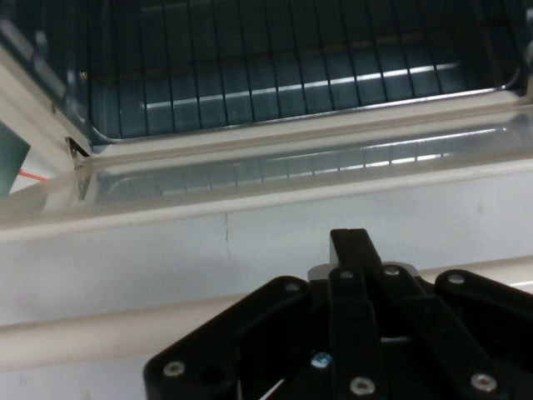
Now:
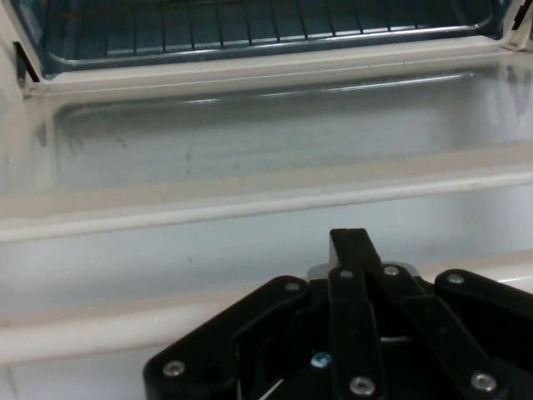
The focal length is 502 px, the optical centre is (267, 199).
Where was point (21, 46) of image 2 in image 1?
[72, 138]
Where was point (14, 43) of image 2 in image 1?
[66, 138]
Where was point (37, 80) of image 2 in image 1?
[87, 155]
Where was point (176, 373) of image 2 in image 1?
on the gripper
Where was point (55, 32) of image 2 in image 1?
[96, 101]
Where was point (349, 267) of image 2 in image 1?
on the gripper
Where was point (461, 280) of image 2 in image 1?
on the gripper
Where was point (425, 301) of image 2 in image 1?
on the gripper
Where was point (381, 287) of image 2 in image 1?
on the gripper
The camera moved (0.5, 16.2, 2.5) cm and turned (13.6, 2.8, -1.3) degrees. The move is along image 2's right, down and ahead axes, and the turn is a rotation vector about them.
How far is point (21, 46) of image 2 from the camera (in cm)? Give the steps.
In image 1: (72, 138)
Lens distortion: small
With the camera's turn undone = (72, 138) rotated by (-13.6, -2.8, 1.3) degrees = (44, 253)
Parallax in y = 253 − 46 = 207 px
Pixels from centre = 253 − 199 = 54 px
Depth = (focal length × move down − pixels from centre × move ahead) ÷ parallax = (502 × 16.2 − 54 × 2.5) ÷ 207 = (8132.4 − 135) ÷ 207 = 7997.4 ÷ 207 = 38.6 cm
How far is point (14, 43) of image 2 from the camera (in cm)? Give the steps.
In image 1: (66, 138)
Lens distortion: small
With the camera's turn undone = (66, 138) rotated by (-13.6, -2.8, 1.3) degrees = (37, 253)
Parallax in y = 253 − 43 = 210 px
Pixels from centre = 253 − 199 = 54 px
Depth = (focal length × move down − pixels from centre × move ahead) ÷ parallax = (502 × 16.2 − 54 × 2.5) ÷ 210 = (8132.4 − 135) ÷ 210 = 7997.4 ÷ 210 = 38.1 cm
